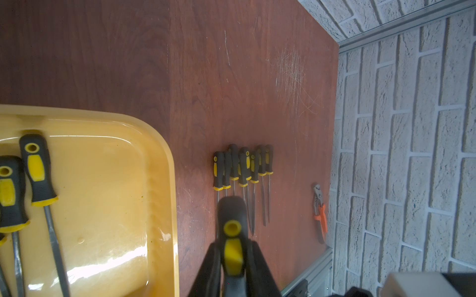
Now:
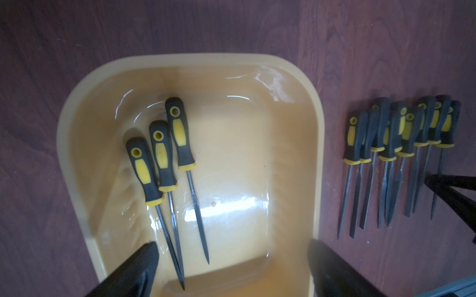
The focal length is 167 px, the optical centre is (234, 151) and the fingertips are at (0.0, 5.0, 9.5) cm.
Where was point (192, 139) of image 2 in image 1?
[56, 174]
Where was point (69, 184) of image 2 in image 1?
out of view
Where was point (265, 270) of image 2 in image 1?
out of view
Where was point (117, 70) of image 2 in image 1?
out of view
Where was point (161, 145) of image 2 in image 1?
[7, 181]
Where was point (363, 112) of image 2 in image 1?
[220, 153]
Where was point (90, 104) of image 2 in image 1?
out of view
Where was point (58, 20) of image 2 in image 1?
out of view
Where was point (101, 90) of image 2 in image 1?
out of view
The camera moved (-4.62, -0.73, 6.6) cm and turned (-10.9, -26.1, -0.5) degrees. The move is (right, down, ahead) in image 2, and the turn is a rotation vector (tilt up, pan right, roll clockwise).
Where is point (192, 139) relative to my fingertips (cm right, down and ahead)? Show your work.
Same point in image 1: (56, 174)
Lens distortion: small
Corrected for the turn = (56, 174) rotated by (10.9, 26.1, 0.5) degrees = (171, 139)
Shift in x = 171 - 192 = -21 px
Pixels from centre = 171 - 234 = -63 px
Depth = (focal length * move right - pixels from centre * move ahead) / shift = (167 * (-4.62) - (-63) * 6.6) / (-21) = (-771.54 - (-415.8)) / (-21) = -355.74 / (-21) = 16.9 cm
Right of the camera = (x - centre x) * depth / focal length = (192 - 234) * 16.9 / 167 = -4.3 cm
Down from the camera = (y - centre y) * depth / focal length = (139 - 151) * 16.9 / 167 = -1.2 cm
Offset = (right, down, depth) - fingertips = (-4.3, -1.2, 16.9) - (0.0, 5.0, 9.5) = (-4.3, -6.2, 7.4) cm
Would closing now pinch that exact spot? no
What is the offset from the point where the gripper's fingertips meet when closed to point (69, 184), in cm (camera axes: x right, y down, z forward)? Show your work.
Same point in image 1: out of view, so can't triangulate
Estimated depth ≈ 9.3 cm
Right of the camera = (x - centre x) * depth / focal length = (69 - 234) * 9.3 / 167 = -9.2 cm
Down from the camera = (y - centre y) * depth / focal length = (184 - 151) * 9.3 / 167 = 1.8 cm
Offset = (right, down, depth) - fingertips = (-9.2, 1.8, 9.3) - (0.0, 5.0, 9.5) = (-9.2, -3.2, -0.2) cm
Would closing now pinch that exact spot? no
